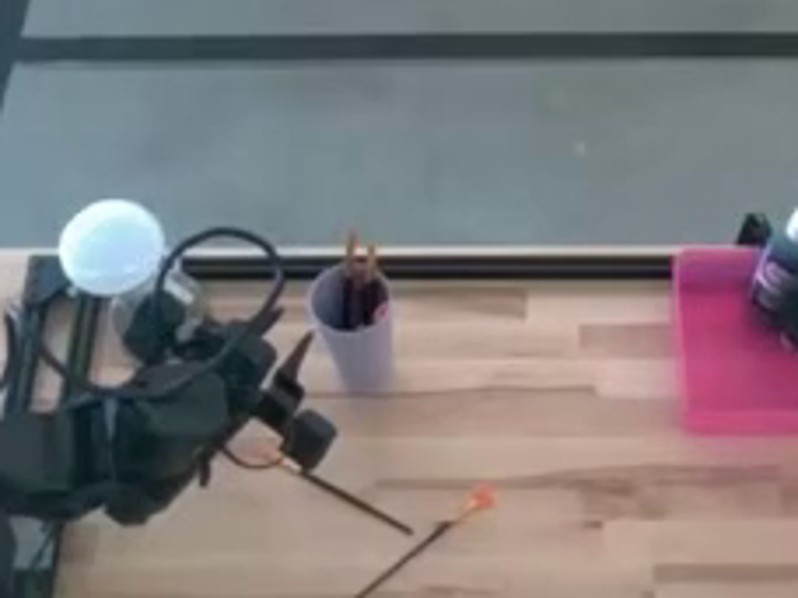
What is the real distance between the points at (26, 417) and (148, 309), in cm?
13.3
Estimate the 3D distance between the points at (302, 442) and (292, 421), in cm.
1.8
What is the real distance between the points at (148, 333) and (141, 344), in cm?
2.1
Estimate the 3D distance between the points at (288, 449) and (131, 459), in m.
0.142
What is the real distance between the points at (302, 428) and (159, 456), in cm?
13.3
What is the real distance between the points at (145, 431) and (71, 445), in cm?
8.4
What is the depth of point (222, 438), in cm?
85.7
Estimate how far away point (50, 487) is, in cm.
77.2
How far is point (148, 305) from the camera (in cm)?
87.0
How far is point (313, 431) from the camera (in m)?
0.868
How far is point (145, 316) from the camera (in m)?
0.871
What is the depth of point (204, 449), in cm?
84.2
